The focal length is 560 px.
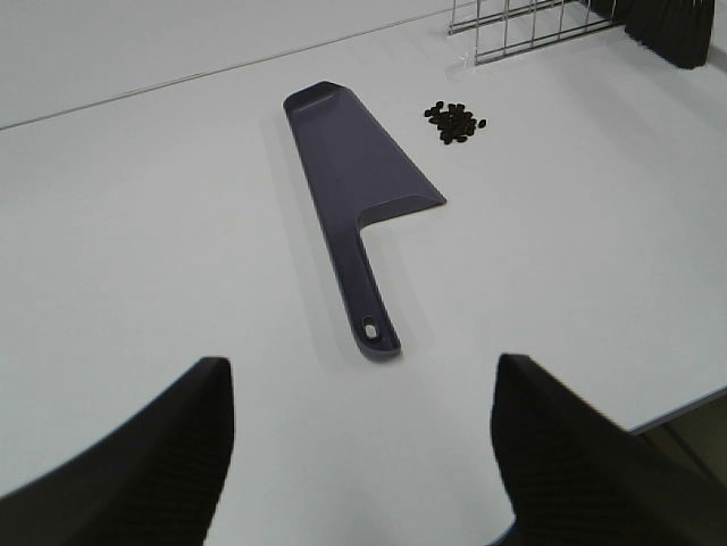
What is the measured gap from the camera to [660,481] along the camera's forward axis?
73mm

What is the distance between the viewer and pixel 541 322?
423 millimetres

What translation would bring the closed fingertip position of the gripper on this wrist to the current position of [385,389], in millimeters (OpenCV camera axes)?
(17, 68, 276)

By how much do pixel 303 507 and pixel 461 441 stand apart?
0.108 m

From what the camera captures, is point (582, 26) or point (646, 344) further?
point (582, 26)

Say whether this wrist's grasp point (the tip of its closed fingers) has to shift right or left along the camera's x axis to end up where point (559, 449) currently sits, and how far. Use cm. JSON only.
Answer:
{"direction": "right", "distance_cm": 3.1}

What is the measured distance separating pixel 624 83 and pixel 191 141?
474mm

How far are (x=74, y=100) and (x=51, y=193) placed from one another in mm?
170

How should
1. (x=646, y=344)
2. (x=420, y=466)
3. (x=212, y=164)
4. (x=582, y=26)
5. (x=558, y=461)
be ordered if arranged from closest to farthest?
(x=558, y=461) < (x=420, y=466) < (x=646, y=344) < (x=212, y=164) < (x=582, y=26)

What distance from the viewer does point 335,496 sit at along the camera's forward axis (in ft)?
1.154

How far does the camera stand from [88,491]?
0.071m

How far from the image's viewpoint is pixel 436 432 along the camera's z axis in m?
0.373

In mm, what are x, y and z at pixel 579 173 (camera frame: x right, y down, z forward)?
(204, -70, 527)

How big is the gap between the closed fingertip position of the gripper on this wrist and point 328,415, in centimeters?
28.0

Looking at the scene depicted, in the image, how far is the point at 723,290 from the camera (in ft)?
1.411

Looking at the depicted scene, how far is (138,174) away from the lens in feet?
1.904

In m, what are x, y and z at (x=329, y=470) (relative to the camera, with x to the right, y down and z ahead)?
(-0.020, 0.143, 0.362)

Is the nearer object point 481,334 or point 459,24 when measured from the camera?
point 481,334

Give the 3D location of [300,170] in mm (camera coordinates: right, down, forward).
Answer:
(-62, -79, 564)

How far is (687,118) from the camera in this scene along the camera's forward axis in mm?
567

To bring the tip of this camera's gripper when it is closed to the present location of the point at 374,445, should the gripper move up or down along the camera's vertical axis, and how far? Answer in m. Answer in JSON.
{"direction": "down", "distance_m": 0.098}

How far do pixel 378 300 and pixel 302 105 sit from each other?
28.4 centimetres

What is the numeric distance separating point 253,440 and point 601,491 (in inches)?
13.30

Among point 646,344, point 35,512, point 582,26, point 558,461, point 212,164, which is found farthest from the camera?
point 582,26

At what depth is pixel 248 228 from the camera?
516mm

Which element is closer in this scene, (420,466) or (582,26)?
(420,466)

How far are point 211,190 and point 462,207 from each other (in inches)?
9.65
